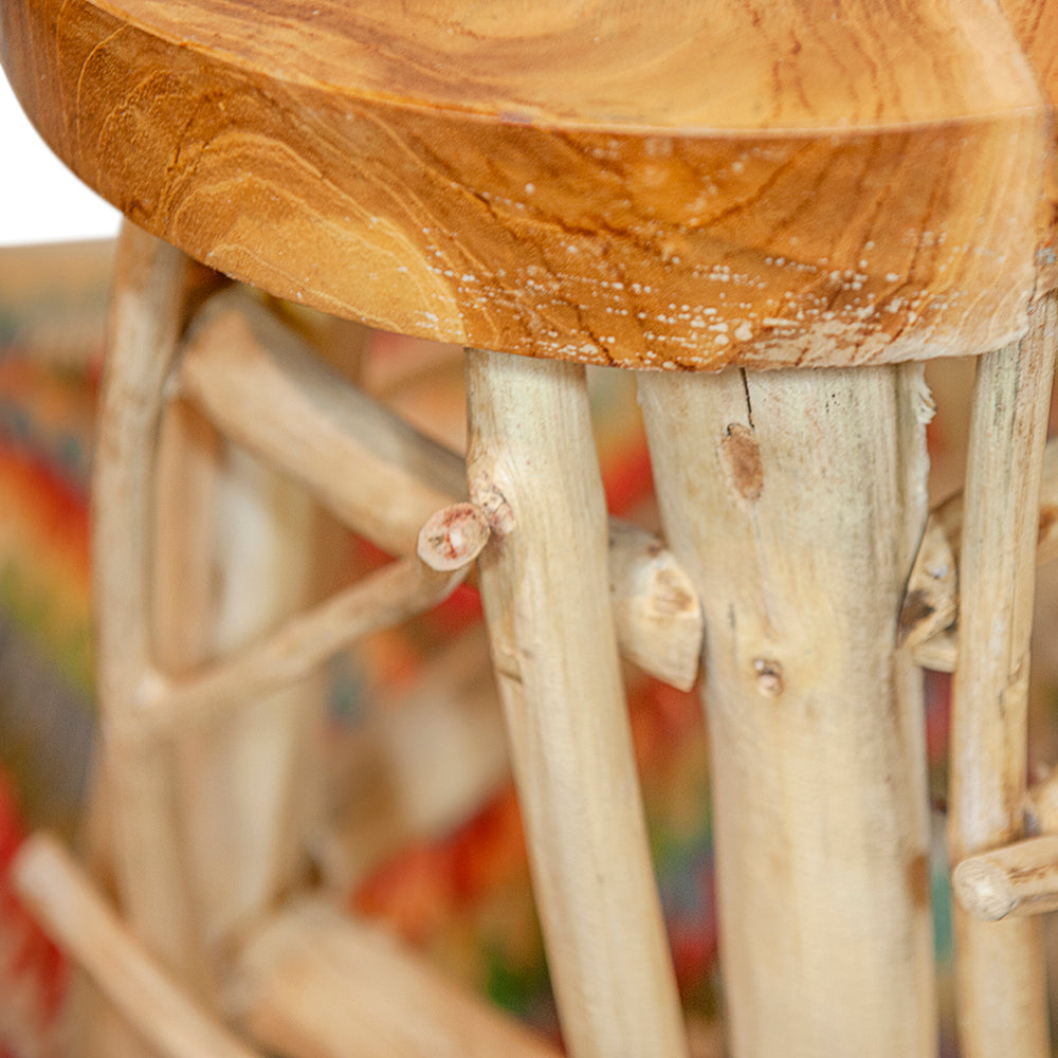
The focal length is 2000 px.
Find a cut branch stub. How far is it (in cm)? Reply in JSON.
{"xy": [453, 536], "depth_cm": 38.6}
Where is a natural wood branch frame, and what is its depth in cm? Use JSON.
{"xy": [395, 468], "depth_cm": 45.9}
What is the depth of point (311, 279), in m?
0.371
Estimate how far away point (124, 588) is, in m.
0.517
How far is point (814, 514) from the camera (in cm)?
40.1
